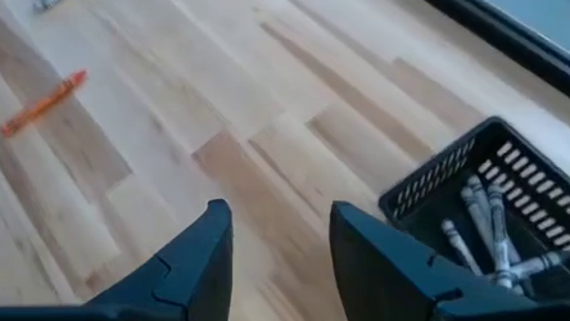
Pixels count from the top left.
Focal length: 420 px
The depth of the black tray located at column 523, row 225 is 302 mm.
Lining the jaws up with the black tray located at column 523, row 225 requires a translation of 190 mm to the right and 104 mm down.
